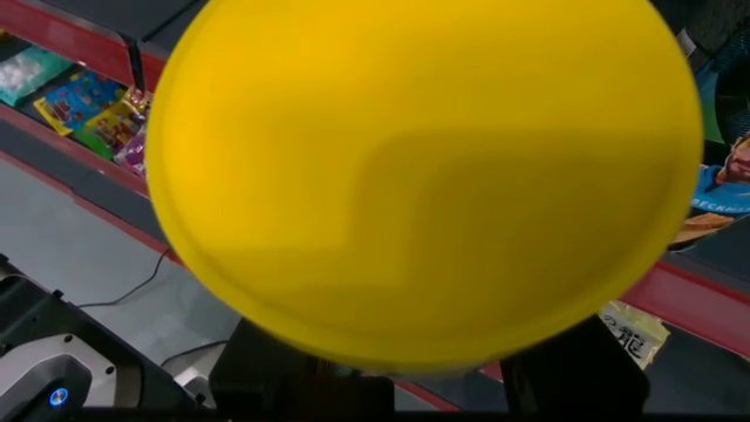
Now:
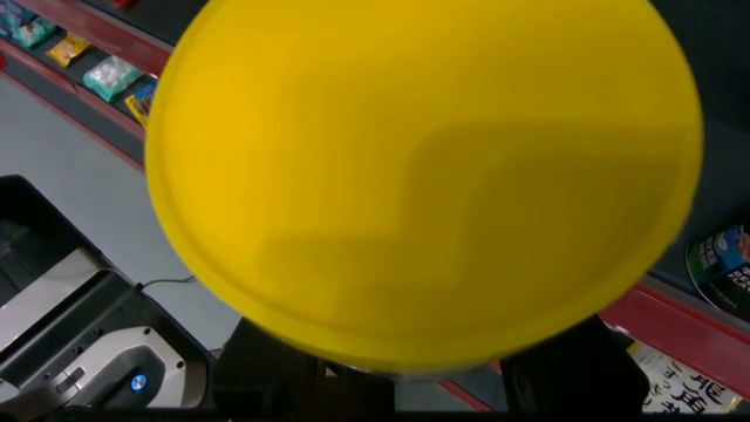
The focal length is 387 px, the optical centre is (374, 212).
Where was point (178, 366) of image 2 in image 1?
[108, 372]
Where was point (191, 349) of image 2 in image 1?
[123, 354]
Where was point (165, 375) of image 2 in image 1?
[92, 384]
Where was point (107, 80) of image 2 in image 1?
[10, 82]
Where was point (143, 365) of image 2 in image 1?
[64, 377]
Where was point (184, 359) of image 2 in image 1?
[114, 364]
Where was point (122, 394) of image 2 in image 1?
[38, 412]
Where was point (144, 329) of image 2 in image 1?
[64, 337]
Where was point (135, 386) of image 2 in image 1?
[54, 401]
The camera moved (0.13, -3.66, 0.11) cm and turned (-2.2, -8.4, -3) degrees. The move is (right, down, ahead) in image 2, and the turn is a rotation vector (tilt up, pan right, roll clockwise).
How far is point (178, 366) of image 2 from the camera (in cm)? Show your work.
Same point in image 1: (108, 372)
Lens distortion: small
Corrected for the turn = (108, 372) rotated by (2.2, 8.4, 3) degrees = (181, 331)
Disparity in y = 331 − 366 = -35 px
Pixels from centre = 331 − 212 = 119 px
Depth = (focal length × move down − pixels from centre × move ahead) / disparity = (387 × (-3.66) − 119 × 0.11) / (-35) = (-1416.42 − 13.09) / (-35) = -1429.51 / (-35) = 40.8 cm
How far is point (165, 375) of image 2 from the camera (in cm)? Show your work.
Same point in image 1: (92, 384)
Lens distortion: small
Corrected for the turn = (92, 384) rotated by (2.2, 8.4, 3) degrees = (167, 340)
Disparity in y = 340 − 375 = -35 px
Pixels from centre = 340 − 212 = 128 px
Depth = (focal length × move down − pixels from centre × move ahead) / disparity = (387 × (-3.66) − 128 × 0.11) / (-35) = (-1416.42 − 14.08) / (-35) = -1430.5 / (-35) = 40.9 cm
